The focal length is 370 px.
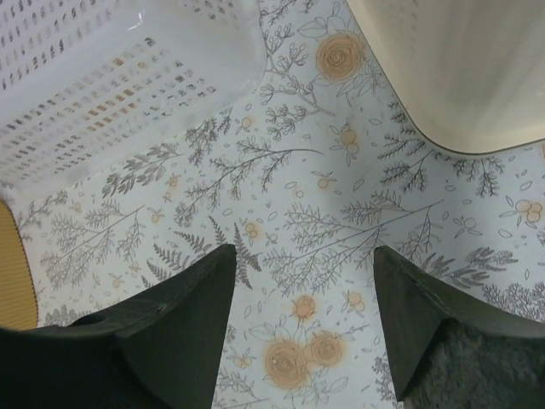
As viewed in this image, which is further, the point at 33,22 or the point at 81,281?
the point at 81,281

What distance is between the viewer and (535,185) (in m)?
0.239

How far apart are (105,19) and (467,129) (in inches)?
9.92

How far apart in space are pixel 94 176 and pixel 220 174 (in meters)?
0.156

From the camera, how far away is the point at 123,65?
28.5 centimetres

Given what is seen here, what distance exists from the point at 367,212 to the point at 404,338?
19.5cm

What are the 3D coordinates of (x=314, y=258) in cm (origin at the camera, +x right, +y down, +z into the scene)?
(3.6, 4.6, 30.8)

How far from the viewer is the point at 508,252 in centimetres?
24.6

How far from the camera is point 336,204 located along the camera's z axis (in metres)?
0.299

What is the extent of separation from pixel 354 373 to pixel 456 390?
0.255m

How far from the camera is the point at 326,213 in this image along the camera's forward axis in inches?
11.92

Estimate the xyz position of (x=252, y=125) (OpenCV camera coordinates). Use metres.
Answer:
(-0.017, -0.070, 0.330)

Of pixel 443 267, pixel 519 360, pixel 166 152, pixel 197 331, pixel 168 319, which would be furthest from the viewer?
pixel 166 152

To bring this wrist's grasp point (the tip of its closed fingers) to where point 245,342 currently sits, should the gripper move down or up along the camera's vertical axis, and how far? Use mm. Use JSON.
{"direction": "down", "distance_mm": 106}

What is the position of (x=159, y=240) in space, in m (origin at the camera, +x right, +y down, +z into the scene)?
(-0.111, 0.036, 0.376)

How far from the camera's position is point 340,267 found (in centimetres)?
29.9

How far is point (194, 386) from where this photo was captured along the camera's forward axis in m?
0.098

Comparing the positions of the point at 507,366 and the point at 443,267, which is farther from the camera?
the point at 443,267

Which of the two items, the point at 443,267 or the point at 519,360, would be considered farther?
the point at 443,267

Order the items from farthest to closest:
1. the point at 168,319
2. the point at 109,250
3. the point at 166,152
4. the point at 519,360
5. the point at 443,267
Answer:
the point at 109,250 > the point at 166,152 > the point at 443,267 > the point at 168,319 > the point at 519,360

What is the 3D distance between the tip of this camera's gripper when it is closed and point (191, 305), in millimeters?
63

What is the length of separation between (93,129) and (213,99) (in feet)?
0.372

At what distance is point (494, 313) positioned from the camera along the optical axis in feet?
0.247

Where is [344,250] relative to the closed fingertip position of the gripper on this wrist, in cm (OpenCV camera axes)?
(4.6, 1.8, 14.8)

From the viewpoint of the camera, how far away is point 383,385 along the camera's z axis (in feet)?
0.938

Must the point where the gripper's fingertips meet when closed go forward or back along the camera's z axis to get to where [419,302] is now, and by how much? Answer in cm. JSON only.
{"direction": "back", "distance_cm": 6.2}

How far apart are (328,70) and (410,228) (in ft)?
0.472
